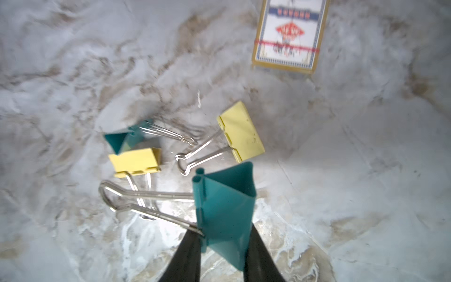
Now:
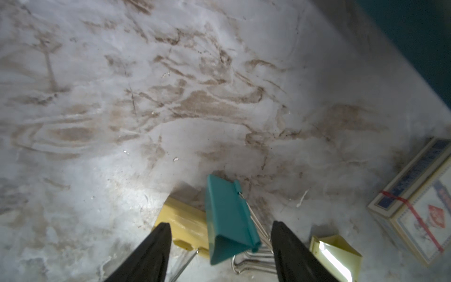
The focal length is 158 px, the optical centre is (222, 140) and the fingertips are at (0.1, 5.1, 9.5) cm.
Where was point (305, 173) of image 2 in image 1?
[190, 83]
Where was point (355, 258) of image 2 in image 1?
[240, 106]
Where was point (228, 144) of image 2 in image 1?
[133, 102]
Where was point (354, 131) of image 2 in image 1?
[203, 30]
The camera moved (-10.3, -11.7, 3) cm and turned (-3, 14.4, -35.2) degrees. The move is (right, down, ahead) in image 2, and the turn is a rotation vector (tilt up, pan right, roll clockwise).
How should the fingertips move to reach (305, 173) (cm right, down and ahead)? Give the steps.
Same point in image 1: (190, 83)
Lens distortion: small
Without the rotation = (190, 83) rotated by (3, -14.4, 35.2) degrees = (193, 49)
Disparity in y = 49 - 173 = -124 px
Pixels from centre = 49 - 140 = -91 px
Depth = (focal length * move down - pixels from centre * move ahead) / disparity = (158 * (-11.7) - (-91) * 3) / (-124) = (-1848.6 - (-273)) / (-124) = -1575.6 / (-124) = 12.7 cm
Right of the camera ~ 6.7 cm
Down from the camera ~ 2.5 cm
From the fingertips = (right, down, depth) - fingertips = (6.7, 2.5, 12.7) - (0.1, 5.1, 9.5) = (6.6, -2.6, 3.2) cm
Would the fingertips close on that exact spot? no
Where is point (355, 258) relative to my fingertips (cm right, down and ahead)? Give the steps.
Same point in image 1: (240, 106)
Lens distortion: small
Without the rotation = (240, 106) rotated by (3, -14.4, 35.2) degrees = (221, 103)
Disparity in y = 103 - 258 = -155 px
Pixels from centre = 103 - 140 = -37 px
Depth = (focal length * move down - pixels from centre * move ahead) / disparity = (158 * (-11.7) - (-37) * 3) / (-155) = (-1848.6 - (-111)) / (-155) = -1737.6 / (-155) = 11.2 cm
Right of the camera ~ 9.5 cm
Down from the camera ~ 7.9 cm
From the fingertips = (right, down, depth) - fingertips = (9.5, 7.9, 11.2) - (0.1, 5.1, 9.5) = (9.4, 2.8, 1.7) cm
Would the fingertips close on that exact spot? no
